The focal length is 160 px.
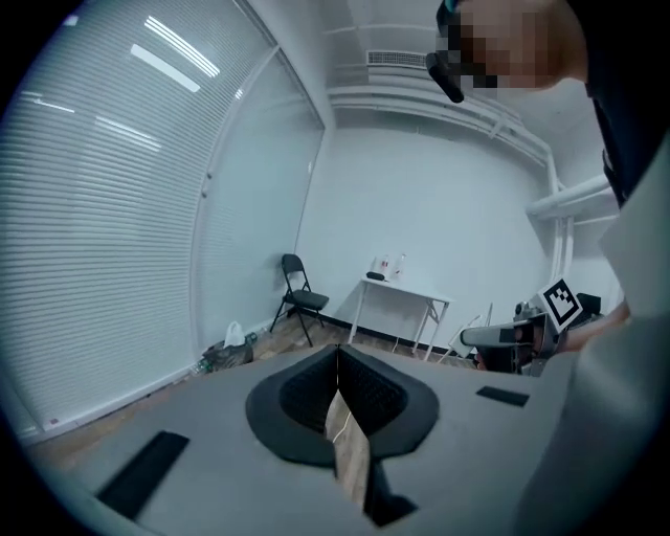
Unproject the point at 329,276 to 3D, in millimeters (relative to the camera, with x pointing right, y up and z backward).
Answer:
(-86, -115, -1921)

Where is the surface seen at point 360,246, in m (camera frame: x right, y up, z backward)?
(0.283, 0.244, -1.801)

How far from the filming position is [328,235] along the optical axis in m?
1.881

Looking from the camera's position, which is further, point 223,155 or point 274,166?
point 274,166

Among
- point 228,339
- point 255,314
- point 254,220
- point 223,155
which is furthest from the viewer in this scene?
point 255,314

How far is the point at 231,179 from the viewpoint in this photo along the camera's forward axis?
813mm

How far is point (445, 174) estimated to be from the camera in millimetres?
1495

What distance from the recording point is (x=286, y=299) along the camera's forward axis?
4.771 ft

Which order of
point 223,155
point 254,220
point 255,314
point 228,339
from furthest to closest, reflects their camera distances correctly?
1. point 255,314
2. point 254,220
3. point 228,339
4. point 223,155

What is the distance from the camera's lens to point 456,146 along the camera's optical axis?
1.414 meters

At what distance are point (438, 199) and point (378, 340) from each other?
1803 mm

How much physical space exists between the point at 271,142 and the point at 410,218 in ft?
5.080

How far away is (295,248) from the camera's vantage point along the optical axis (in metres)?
1.780

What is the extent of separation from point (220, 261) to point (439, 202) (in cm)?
215.6

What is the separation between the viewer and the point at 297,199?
1.570 meters

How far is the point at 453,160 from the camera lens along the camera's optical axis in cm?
144.9

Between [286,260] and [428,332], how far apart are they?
1819 millimetres

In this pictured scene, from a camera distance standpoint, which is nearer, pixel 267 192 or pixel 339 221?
pixel 267 192

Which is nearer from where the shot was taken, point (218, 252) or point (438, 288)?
point (218, 252)

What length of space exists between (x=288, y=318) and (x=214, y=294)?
1094 mm

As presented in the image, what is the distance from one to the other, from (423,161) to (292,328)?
8.191 feet

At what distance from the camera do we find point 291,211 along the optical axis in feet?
4.993

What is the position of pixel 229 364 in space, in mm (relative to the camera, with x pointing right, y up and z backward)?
(-677, -621, -798)
